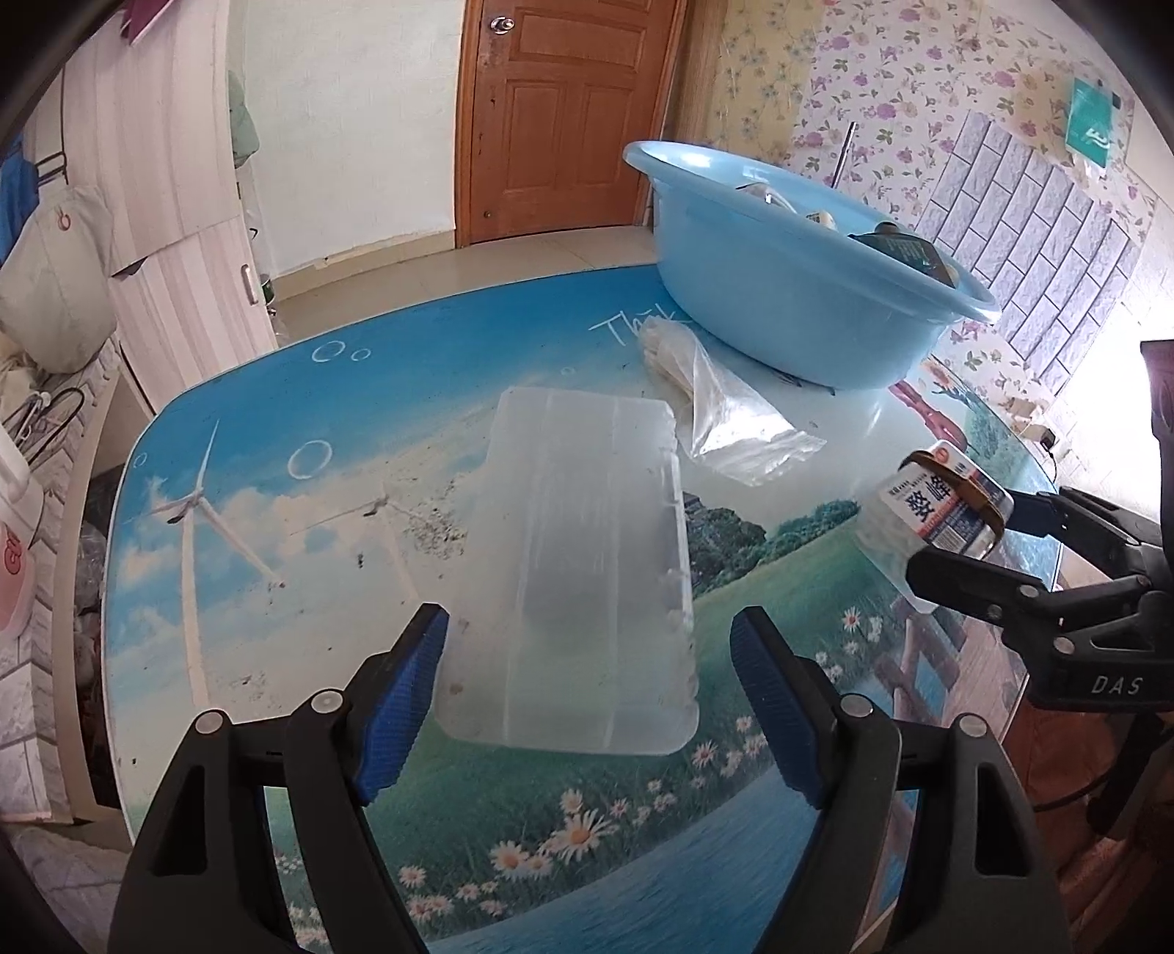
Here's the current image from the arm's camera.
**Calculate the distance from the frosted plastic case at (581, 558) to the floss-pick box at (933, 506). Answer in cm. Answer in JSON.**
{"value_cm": 13.2}

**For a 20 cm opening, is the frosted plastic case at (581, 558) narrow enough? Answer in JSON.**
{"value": true}

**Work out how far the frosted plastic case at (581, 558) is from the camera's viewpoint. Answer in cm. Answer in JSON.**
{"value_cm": 14.4}

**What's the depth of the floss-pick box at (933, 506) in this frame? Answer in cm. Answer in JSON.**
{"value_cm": 13.2}

